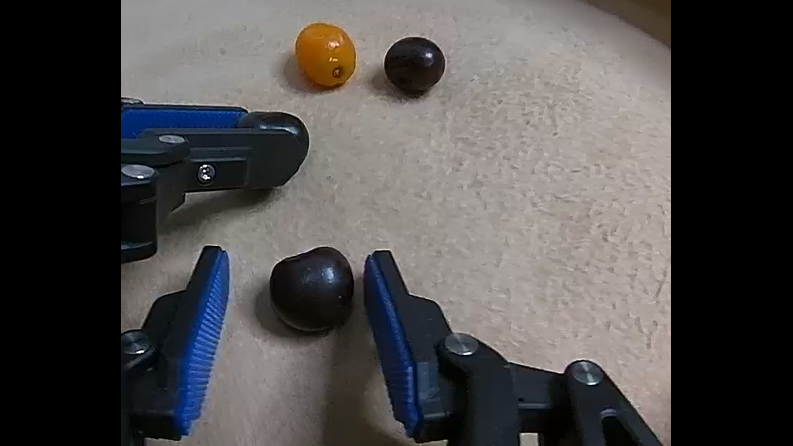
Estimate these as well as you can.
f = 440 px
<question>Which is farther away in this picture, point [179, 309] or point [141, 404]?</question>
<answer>Point [179, 309].</answer>
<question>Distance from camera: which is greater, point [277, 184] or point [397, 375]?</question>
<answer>Point [277, 184].</answer>
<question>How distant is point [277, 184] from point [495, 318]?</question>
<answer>Around 0.082 m.</answer>
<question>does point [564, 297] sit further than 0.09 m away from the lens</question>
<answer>Yes.</answer>
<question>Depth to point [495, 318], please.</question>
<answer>Around 0.129 m.</answer>
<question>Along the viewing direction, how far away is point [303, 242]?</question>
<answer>Around 0.140 m.</answer>
